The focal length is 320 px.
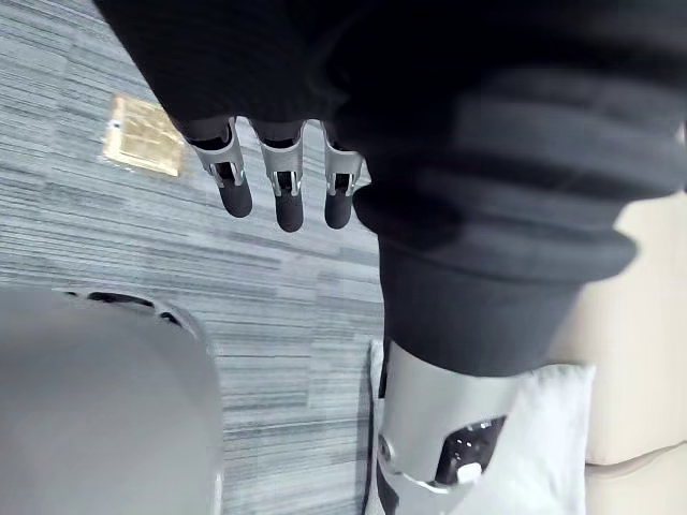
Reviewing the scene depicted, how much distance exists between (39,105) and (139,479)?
1.904 feet

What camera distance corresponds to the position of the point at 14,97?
0.435 meters

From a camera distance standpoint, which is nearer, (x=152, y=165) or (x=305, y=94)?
(x=305, y=94)

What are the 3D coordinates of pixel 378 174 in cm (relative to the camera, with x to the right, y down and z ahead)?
(0.5, -1.8, 6.4)

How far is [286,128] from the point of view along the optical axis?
4.04 inches

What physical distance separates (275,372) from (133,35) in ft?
1.866

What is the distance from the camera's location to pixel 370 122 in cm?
6.0

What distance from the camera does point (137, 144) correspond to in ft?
1.648

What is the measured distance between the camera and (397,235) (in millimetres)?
60

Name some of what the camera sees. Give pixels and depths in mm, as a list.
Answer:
- white cushion (546, 429): 511 mm
- small brass floor plate (144, 135): 508 mm

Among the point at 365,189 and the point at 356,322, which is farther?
the point at 356,322

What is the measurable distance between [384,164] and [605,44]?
1.38 inches

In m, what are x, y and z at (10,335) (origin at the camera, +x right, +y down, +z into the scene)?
(-0.119, 0.024, 0.112)

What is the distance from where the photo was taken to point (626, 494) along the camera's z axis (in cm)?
49.3

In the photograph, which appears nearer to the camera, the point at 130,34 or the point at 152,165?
the point at 130,34

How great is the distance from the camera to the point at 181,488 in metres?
0.117

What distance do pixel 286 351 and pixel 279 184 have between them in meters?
0.475

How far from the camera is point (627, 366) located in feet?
1.682
